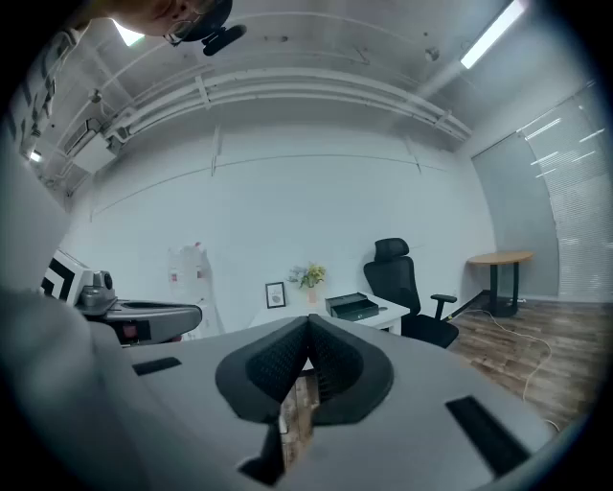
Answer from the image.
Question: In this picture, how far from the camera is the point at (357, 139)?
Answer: 1.47 metres.

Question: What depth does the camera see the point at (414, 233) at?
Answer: 1.39 metres.

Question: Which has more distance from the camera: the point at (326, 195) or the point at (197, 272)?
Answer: The point at (326, 195).

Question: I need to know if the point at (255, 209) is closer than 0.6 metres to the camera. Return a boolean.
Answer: False

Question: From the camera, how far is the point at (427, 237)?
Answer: 1.40 metres.

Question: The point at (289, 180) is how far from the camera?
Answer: 1.31 metres.

